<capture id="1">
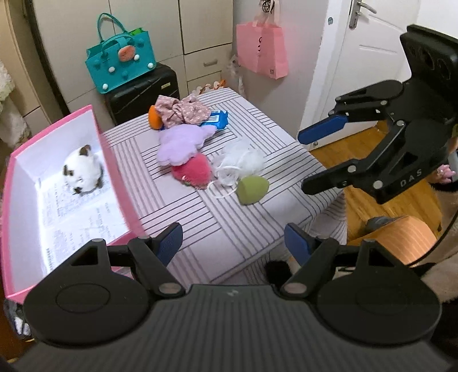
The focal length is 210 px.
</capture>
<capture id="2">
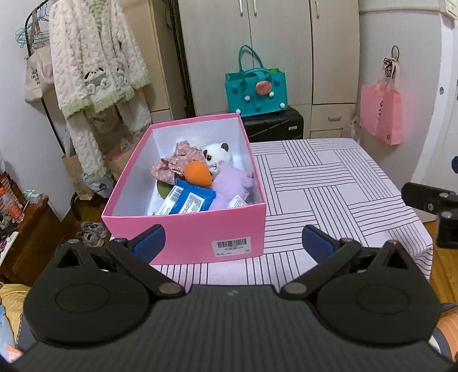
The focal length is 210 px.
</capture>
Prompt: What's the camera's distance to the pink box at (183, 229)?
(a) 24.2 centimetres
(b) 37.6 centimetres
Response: (a)

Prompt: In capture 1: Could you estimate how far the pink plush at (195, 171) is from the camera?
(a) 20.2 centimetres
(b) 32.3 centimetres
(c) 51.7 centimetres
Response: (b)

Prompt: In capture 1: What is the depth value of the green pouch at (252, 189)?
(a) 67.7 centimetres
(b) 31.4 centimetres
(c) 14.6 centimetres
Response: (b)

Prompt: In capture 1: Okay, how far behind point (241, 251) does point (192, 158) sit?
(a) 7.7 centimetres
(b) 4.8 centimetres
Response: (b)

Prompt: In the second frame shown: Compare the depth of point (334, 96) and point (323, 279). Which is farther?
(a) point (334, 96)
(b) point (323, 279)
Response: (a)

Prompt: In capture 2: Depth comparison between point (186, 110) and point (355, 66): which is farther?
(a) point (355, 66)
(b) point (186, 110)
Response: (b)

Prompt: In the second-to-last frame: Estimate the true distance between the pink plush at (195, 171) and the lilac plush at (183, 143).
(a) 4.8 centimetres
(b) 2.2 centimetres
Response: (a)

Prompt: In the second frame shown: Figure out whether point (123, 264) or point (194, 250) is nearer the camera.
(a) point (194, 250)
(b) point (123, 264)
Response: (b)

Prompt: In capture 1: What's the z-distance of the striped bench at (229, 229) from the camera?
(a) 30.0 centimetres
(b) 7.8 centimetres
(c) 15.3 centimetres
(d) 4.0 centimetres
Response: (a)

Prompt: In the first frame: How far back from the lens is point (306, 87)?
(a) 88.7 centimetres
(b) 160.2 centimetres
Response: (a)

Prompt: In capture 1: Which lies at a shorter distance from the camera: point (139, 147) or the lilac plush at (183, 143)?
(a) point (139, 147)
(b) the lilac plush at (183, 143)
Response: (b)

